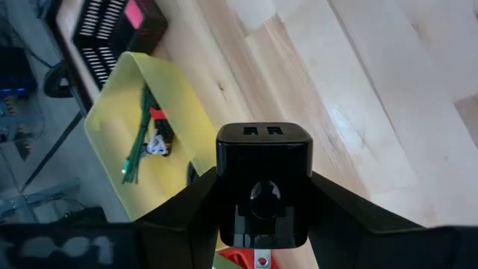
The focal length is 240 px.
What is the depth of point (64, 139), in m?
2.60
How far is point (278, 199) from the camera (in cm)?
7.4
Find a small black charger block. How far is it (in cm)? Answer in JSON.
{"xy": [264, 149], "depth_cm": 7.1}
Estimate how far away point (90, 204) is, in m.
2.60
